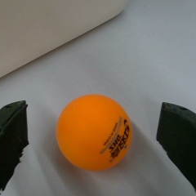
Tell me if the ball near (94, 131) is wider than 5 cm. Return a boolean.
False

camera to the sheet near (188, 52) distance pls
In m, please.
0.151 m.

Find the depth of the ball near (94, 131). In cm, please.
8.0 cm.

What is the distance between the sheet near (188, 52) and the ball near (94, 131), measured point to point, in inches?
4.9 in.

